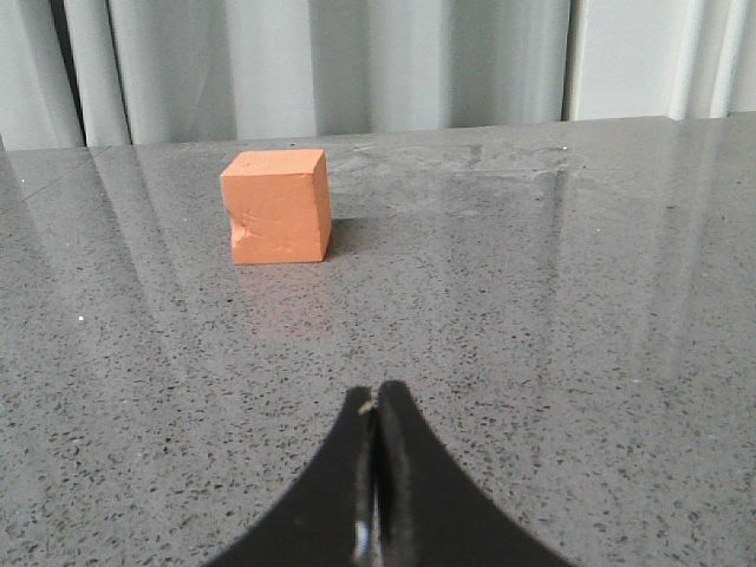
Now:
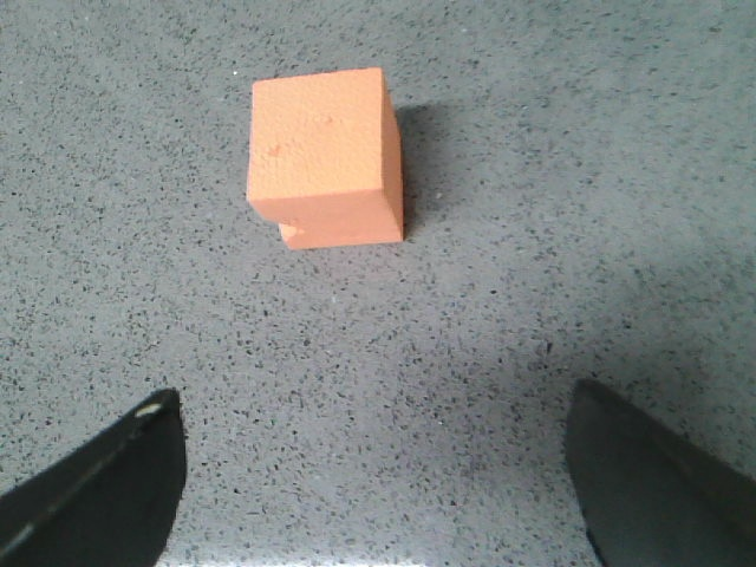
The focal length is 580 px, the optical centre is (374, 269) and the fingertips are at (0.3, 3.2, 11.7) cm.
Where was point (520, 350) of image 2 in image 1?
[401, 301]
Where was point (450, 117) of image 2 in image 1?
[368, 222]
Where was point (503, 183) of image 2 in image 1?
[400, 242]
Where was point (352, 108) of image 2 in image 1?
[301, 156]
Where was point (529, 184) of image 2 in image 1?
[418, 243]
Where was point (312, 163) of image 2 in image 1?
[269, 167]
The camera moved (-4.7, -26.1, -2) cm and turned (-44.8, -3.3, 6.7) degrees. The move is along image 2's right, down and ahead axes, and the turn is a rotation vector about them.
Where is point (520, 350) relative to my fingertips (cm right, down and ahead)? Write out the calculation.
In image 1: (401, 301)
Lens distortion: small
Corrected for the turn = (401, 301) rotated by (44.8, 3.3, -6.7) degrees = (422, -255)
Disparity in y = -255 - 350 = -605 px
Pixels from centre = -255 - 269 = -524 px
Depth = (focal length * move down - pixels from centre * move ahead) / disparity = (580 * (-26.1) - (-524) * (-2)) / (-605) = (-15138 - 1048) / (-605) = -16186 / (-605) = 26.8 cm
Right of the camera = (x - centre x) * depth / focal length = (520 - 374) * 26.8 / 580 = 6.7 cm
Down from the camera = (y - centre y) * depth / focal length = (350 - 269) * 26.8 / 580 = 3.7 cm
From the fingertips = (right, down, depth) - fingertips = (6.7, 3.7, 26.8) - (0.3, 3.2, 11.7) = (6.4, 0.5, 15.1) cm
If I closed now, would that point be between the fingertips? no
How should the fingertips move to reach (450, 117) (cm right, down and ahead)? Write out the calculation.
In image 1: (368, 222)
Lens distortion: small
Corrected for the turn = (368, 222) rotated by (44.8, 3.3, -6.7) degrees = (363, -408)
Disparity in y = -408 - 117 = -525 px
Pixels from centre = -408 - 269 = -677 px
Depth = (focal length * move down - pixels from centre * move ahead) / disparity = (580 * (-26.1) - (-677) * (-2)) / (-525) = (-15138 - 1354) / (-525) = -16492 / (-525) = 31.4 cm
Right of the camera = (x - centre x) * depth / focal length = (450 - 374) * 31.4 / 580 = 4.1 cm
Down from the camera = (y - centre y) * depth / focal length = (117 - 269) * 31.4 / 580 = -8.2 cm
From the fingertips = (right, down, depth) - fingertips = (4.1, -8.2, 31.4) - (0.3, 3.2, 11.7) = (3.8, -11.4, 19.7) cm
If I closed now, would that point be between the fingertips? no
